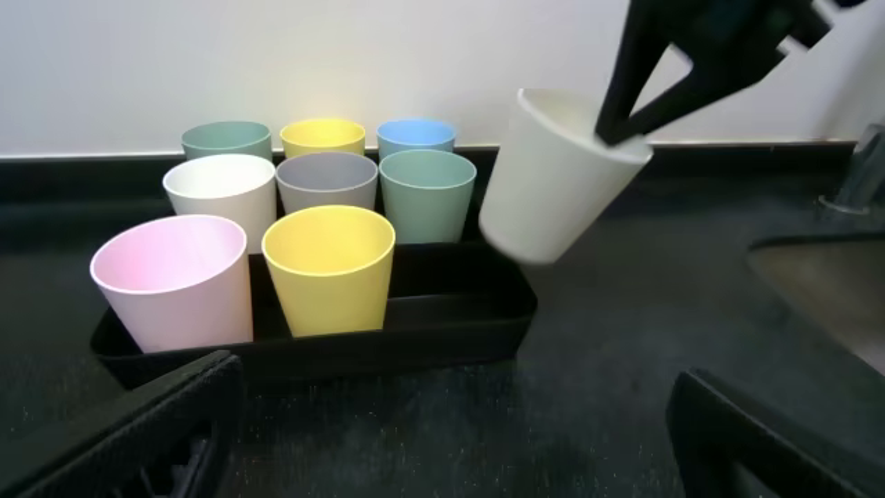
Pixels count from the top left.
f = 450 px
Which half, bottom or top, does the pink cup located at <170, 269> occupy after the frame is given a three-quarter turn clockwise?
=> bottom
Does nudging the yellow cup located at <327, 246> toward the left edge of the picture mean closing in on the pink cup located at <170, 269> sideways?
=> yes
